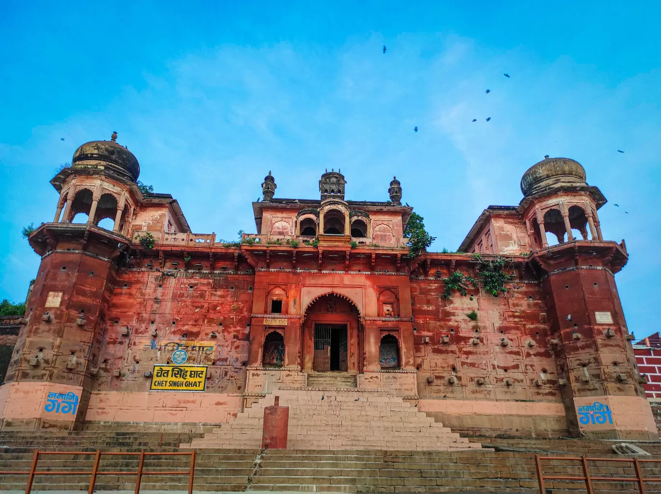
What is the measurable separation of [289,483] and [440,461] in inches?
138

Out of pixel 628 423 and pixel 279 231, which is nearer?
pixel 628 423

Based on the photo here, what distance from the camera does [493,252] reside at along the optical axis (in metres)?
21.4

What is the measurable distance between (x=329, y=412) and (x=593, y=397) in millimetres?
9201

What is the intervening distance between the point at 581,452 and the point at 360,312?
27.0 ft

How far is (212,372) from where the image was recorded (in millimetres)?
17406

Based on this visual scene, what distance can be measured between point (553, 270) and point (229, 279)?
1287 cm

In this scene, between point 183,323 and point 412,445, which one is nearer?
point 412,445

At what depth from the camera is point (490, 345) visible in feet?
60.6

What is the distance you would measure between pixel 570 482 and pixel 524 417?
6.97 meters

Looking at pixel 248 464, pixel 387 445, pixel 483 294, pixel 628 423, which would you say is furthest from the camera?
pixel 483 294

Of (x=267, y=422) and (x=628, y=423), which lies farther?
(x=628, y=423)

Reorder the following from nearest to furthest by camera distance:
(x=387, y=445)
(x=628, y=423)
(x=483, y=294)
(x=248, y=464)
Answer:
(x=248, y=464)
(x=387, y=445)
(x=628, y=423)
(x=483, y=294)

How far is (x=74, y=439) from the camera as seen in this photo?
13.6m

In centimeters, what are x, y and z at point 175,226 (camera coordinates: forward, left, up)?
(2278, 740, 99)

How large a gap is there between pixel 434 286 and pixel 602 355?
20.8ft

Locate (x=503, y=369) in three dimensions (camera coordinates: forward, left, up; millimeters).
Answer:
(18031, -6554, -4644)

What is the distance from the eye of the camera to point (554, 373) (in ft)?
58.9

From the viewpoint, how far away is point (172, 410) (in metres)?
16.6

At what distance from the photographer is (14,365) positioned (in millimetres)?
15672

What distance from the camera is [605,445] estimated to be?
14.2m

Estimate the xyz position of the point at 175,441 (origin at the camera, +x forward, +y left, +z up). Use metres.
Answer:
(13.17, 4.29, -5.38)

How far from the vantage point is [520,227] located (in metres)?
21.6
